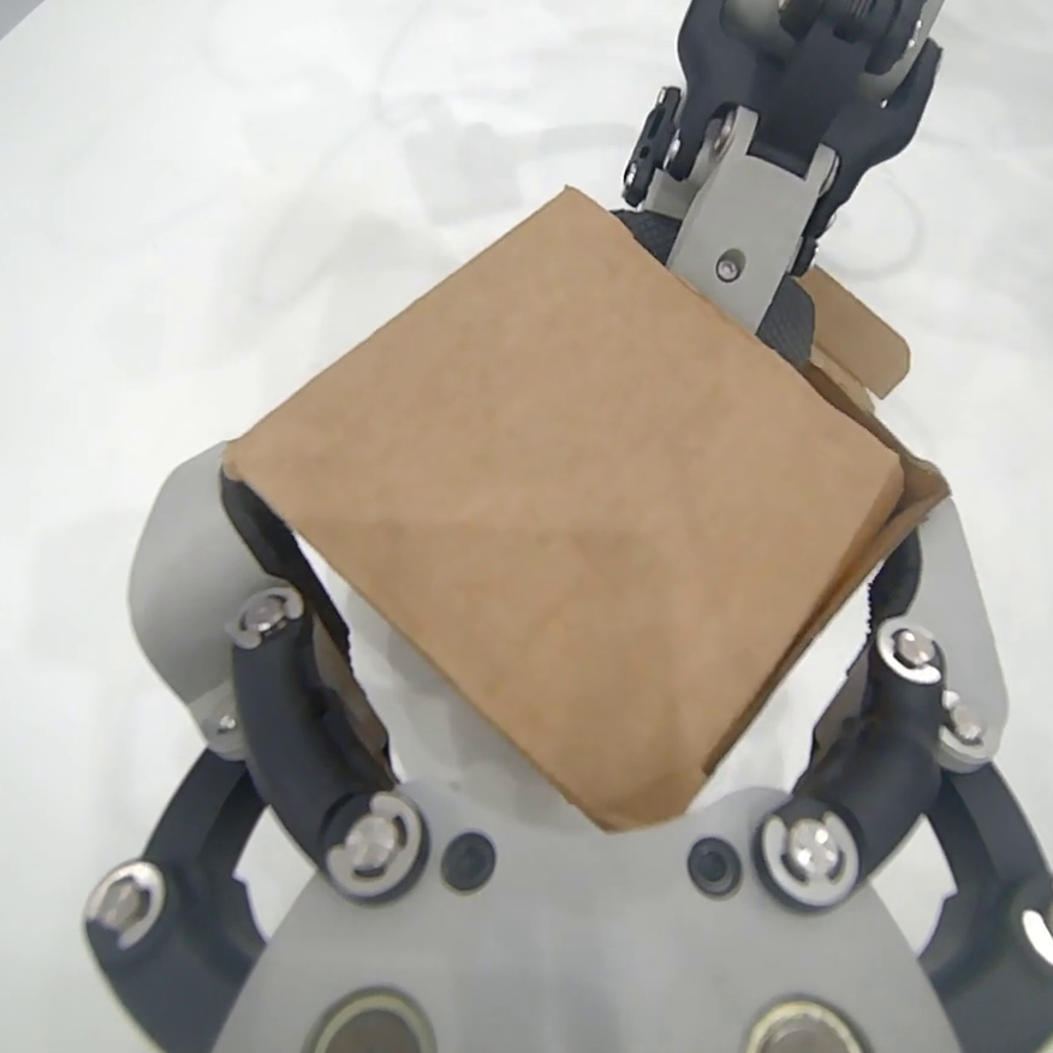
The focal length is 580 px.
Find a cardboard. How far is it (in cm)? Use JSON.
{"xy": [575, 486], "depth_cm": 8.6}
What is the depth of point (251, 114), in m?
0.20
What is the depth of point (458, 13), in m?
0.25
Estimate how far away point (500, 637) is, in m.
0.08
